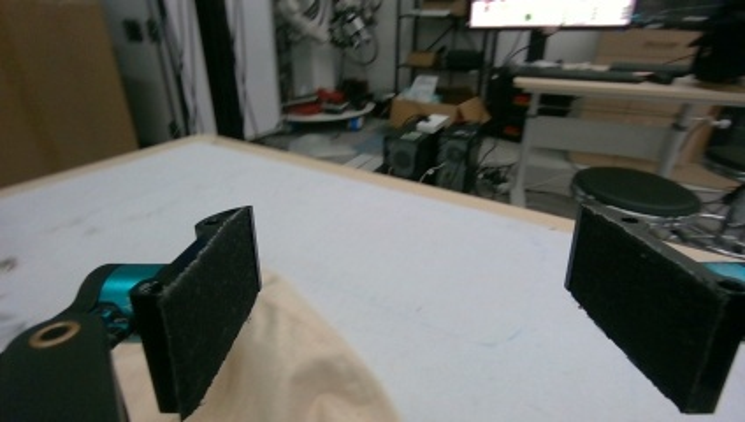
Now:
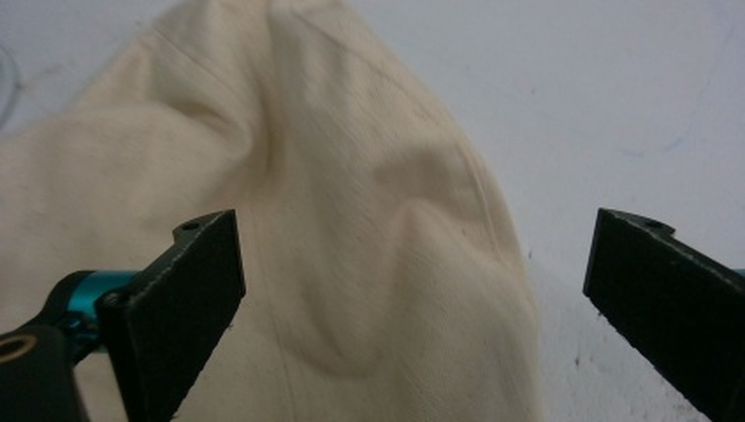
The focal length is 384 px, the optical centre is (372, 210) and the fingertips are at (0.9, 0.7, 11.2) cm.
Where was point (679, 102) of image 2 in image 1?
[515, 305]
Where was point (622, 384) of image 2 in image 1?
out of view
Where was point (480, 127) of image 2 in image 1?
[383, 339]
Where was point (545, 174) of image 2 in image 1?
[428, 368]
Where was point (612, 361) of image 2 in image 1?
out of view
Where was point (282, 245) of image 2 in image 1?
out of view
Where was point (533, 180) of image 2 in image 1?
[420, 373]
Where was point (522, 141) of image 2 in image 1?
[412, 345]
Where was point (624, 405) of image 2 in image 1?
out of view
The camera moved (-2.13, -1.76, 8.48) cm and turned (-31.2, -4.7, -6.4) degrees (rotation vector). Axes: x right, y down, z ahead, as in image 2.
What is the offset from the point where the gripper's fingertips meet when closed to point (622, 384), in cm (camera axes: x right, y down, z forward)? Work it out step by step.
Same point in image 1: out of view, so can't triangulate
Depth by eye: about 13.2 cm
Right of the camera: about 8.7 cm
Down from the camera: about 6.1 cm
From the fingertips = (right, down, depth) - fingertips = (8.7, 6.1, 13.2) - (0.9, 0.7, 11.2) = (7.8, 5.4, 2.0) cm
Between the fingers? no
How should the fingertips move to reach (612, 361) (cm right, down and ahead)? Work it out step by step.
Same point in image 1: out of view, so can't triangulate
Depth by eye: about 13.6 cm
Right of the camera = (x - centre x) * depth / focal length = (612 - 372) * 13.6 / 384 = 8.5 cm
Down from the camera = (y - centre y) * depth / focal length = (361 - 210) * 13.6 / 384 = 5.3 cm
From the fingertips = (right, down, depth) - fingertips = (8.5, 5.3, 13.6) - (0.9, 0.7, 11.2) = (7.6, 4.6, 2.4) cm
Between the fingers? no
